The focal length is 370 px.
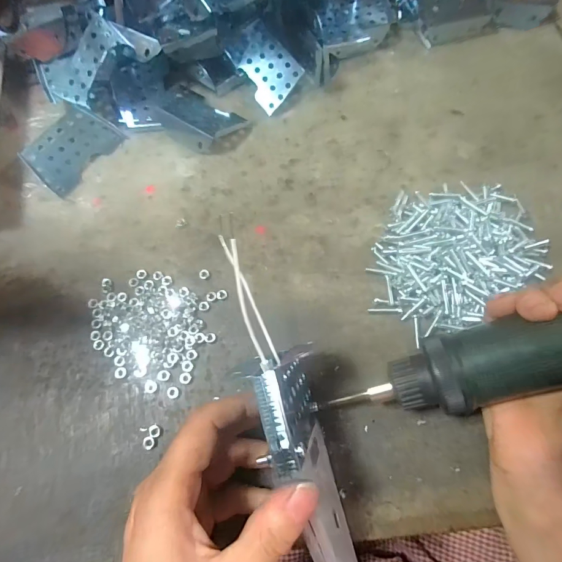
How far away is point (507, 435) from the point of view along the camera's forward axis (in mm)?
188

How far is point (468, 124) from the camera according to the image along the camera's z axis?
30.8 cm

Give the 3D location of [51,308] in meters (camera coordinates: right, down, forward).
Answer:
(-0.160, 0.019, 0.260)

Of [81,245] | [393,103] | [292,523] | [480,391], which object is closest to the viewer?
[292,523]

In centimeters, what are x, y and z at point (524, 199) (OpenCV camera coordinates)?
(18.5, -6.2, 28.4)

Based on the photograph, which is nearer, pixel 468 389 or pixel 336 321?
pixel 468 389

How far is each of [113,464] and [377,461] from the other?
16.0 cm

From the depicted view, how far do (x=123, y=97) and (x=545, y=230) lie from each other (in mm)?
349

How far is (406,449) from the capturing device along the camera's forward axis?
0.740 feet

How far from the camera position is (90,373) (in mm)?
246

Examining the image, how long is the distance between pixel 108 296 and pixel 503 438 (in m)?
0.26

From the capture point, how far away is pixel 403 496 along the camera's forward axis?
21.6cm

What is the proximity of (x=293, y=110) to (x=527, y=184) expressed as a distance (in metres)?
0.20

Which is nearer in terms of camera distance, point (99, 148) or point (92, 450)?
point (92, 450)

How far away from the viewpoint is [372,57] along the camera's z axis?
1.100 feet

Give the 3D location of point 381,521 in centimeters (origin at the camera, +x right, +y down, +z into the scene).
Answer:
(5.8, 13.7, 21.3)

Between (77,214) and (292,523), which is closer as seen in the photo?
(292,523)

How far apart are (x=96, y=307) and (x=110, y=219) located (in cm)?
7.1

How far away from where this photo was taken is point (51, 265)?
272 mm

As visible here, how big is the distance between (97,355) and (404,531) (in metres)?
0.22

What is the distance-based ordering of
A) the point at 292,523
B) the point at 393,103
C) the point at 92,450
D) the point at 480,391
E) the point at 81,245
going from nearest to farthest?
the point at 292,523 < the point at 480,391 < the point at 92,450 < the point at 81,245 < the point at 393,103

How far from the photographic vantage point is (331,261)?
268mm

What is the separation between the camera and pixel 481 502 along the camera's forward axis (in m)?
0.21
